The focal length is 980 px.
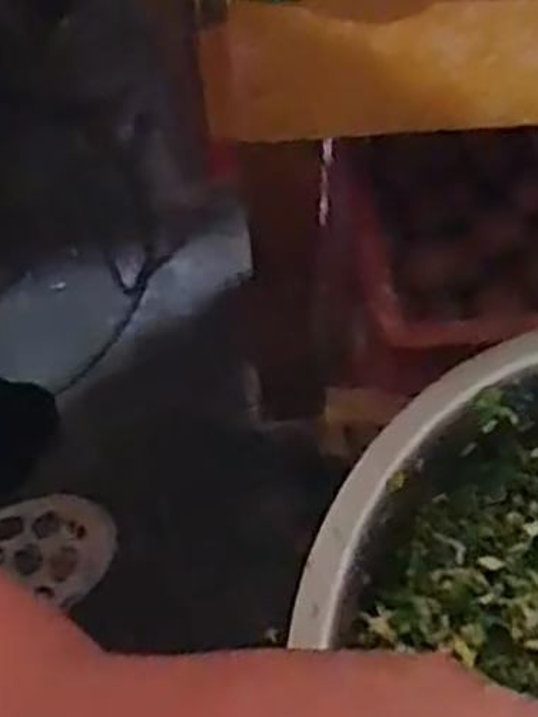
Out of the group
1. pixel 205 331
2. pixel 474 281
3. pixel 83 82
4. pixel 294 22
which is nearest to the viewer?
pixel 294 22

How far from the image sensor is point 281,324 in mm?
835

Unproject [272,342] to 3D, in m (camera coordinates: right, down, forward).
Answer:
(0.003, -0.014, 0.839)

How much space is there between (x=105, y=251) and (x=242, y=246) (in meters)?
0.133

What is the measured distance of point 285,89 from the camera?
1.456ft

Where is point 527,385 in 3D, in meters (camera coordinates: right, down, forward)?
(0.118, 0.012, 0.446)

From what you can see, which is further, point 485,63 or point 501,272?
point 501,272

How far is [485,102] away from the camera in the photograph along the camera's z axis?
1.513 feet

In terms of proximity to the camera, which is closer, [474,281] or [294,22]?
[294,22]

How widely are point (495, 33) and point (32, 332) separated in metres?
0.615

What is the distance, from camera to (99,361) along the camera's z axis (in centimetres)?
90.3

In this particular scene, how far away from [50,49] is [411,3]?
68.4 centimetres

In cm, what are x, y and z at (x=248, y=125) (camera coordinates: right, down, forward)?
(-1.0, -11.3, 47.1)

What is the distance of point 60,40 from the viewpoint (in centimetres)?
98.7

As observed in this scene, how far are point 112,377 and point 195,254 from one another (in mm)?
137

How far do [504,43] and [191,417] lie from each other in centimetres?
50.6

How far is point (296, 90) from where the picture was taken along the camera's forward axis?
0.445m

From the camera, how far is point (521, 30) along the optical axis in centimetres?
41.8

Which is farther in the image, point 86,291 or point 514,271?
point 86,291

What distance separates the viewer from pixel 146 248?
3.070ft

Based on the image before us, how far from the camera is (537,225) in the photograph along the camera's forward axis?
79.7 cm

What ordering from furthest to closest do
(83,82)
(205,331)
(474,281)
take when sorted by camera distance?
(83,82) → (205,331) → (474,281)

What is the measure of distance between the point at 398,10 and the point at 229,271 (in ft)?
1.690
